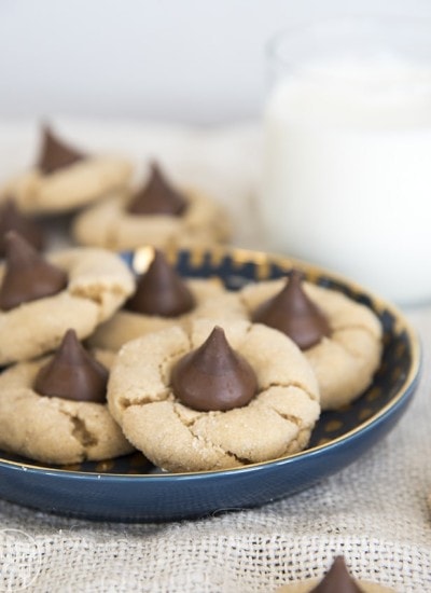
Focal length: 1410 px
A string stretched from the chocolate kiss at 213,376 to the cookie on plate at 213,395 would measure 0.5 cm.
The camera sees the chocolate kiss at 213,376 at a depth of 36.8 cm.
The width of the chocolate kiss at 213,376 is 2.2 cm.
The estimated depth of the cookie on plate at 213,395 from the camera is 36.8 cm.
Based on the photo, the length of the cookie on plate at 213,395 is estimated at 5.5 cm.
